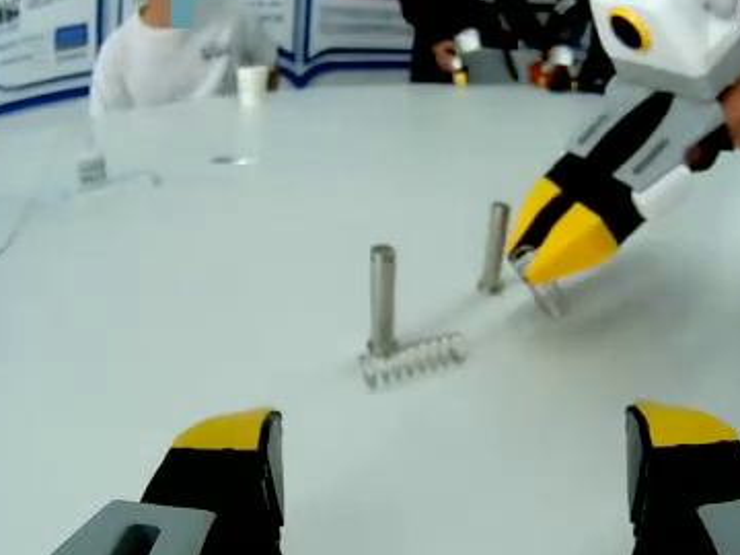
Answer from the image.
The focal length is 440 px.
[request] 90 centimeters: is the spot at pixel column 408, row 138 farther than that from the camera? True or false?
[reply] false
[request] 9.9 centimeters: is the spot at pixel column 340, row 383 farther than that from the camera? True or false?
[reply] true
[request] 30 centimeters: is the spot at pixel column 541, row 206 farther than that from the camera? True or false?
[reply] false
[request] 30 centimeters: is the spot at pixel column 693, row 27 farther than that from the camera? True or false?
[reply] false
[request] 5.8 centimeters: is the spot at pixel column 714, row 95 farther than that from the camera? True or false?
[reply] true
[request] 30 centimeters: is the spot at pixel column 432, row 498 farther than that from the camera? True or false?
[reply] false
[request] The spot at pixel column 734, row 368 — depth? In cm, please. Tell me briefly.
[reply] Roughly 18.5 centimeters.
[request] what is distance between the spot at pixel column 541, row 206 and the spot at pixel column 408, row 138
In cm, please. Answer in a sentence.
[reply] They're about 43.8 centimeters apart.
